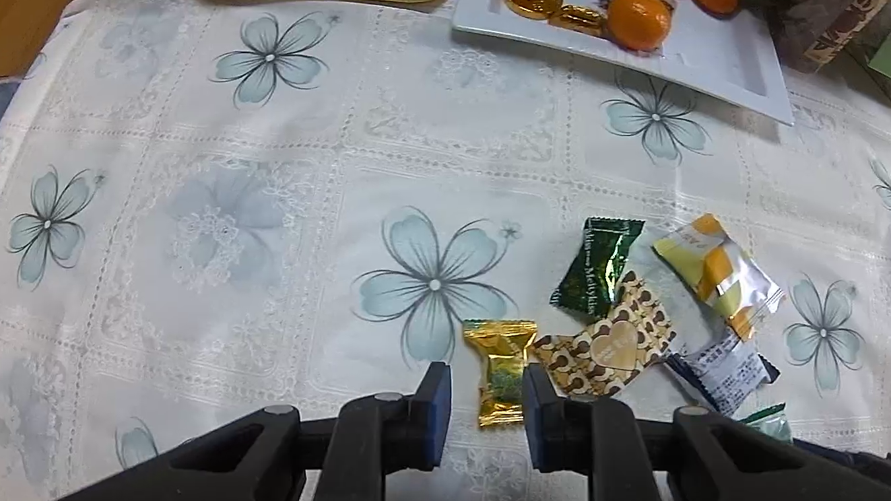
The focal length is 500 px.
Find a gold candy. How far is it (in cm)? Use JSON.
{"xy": [500, 368], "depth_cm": 22.5}
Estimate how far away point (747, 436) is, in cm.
8.2
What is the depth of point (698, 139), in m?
0.31
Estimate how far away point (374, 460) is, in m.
0.08
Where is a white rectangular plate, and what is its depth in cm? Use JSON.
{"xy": [720, 67], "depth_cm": 33.2}
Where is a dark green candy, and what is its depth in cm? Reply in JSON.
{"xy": [597, 262], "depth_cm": 24.6}
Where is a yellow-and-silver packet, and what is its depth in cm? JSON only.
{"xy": [720, 273], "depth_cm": 25.4}
